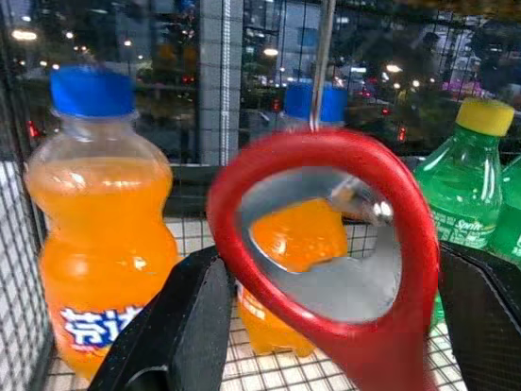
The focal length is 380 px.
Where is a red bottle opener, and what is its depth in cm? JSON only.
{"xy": [387, 349], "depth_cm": 8.4}
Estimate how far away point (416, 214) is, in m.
0.074
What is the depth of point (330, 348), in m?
0.086
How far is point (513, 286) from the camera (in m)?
0.070
